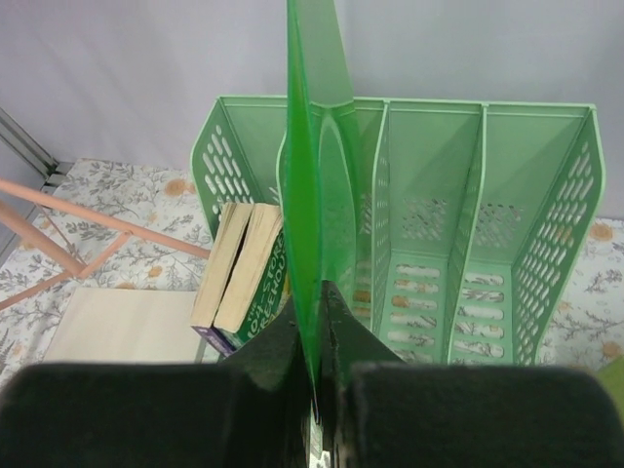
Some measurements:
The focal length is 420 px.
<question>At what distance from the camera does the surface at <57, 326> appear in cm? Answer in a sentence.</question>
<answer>From where the picture was taken, the surface at <57, 326> is about 61.5 centimetres away.</answer>
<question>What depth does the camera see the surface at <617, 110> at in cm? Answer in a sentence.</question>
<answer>The distance between the lens and the surface at <617, 110> is 42.8 centimetres.</answer>
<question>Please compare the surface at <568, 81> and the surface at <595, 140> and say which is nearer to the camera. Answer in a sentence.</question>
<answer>Comparing how far the surface at <568, 81> and the surface at <595, 140> are from the camera, the nearer is the surface at <595, 140>.</answer>
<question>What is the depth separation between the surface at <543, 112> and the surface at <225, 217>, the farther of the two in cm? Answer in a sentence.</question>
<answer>Measured from the camera, the surface at <225, 217> sits behind the surface at <543, 112> by 7.5 centimetres.</answer>
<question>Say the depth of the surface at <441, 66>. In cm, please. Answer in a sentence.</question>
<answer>The surface at <441, 66> lies at roughly 44.0 centimetres from the camera.</answer>
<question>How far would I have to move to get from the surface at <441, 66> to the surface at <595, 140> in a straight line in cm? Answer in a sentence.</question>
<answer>The surface at <595, 140> lies at a distance from the surface at <441, 66> of about 18.5 centimetres.</answer>
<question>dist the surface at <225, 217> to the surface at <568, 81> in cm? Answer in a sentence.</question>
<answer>The direct distance between the surface at <225, 217> and the surface at <568, 81> works out to 36.8 centimetres.</answer>
